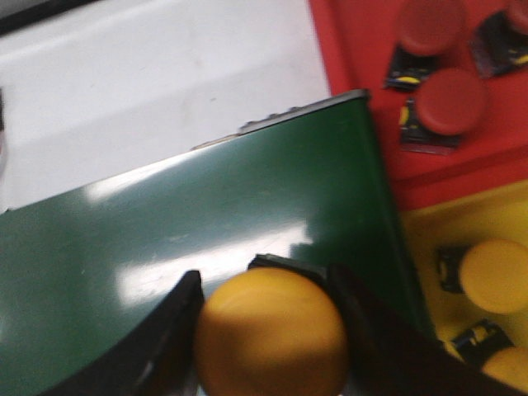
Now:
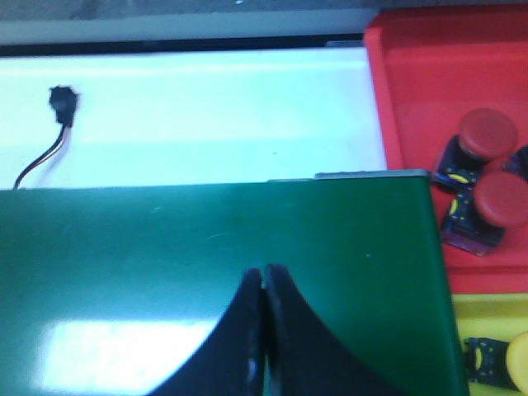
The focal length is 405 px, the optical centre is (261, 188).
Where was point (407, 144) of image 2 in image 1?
[353, 49]
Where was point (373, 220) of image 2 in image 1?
[311, 162]
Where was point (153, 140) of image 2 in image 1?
[88, 119]
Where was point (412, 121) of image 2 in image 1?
[355, 18]
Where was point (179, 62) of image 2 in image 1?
[89, 20]
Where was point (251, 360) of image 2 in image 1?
on the gripper
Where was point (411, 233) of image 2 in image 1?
[353, 166]
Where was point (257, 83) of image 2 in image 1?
[177, 21]
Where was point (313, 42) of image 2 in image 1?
out of view
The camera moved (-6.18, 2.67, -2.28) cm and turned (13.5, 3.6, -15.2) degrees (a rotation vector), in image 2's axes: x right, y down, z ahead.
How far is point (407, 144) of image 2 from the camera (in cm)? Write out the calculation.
Match in image 1: (353, 49)
Lens distortion: small
Without the rotation = (353, 49) rotated by (-13.5, -3.6, 15.2) degrees = (342, 173)
Parallax in x = 342 - 407 = -65 px
Pixels from centre = 342 - 261 = 81 px
Depth = (focal length * move right - pixels from centre * move ahead) / parallax = (405 * (-6.18) - 81 * (-2.28)) / (-65) = (-2502.9 - (-184.68)) / (-65) = -2318.22 / (-65) = 35.7 cm
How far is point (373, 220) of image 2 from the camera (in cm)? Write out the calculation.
Match in image 1: (311, 162)
Lens distortion: small
Without the rotation = (311, 162) rotated by (-13.5, -3.6, 15.2) degrees = (278, 268)
Parallax in x = 278 - 373 = -95 px
Pixels from centre = 278 - 261 = 17 px
Depth = (focal length * move right - pixels from centre * move ahead) / parallax = (405 * (-6.18) - 17 * (-2.28)) / (-95) = (-2502.9 - (-38.76)) / (-95) = -2464.14 / (-95) = 25.9 cm
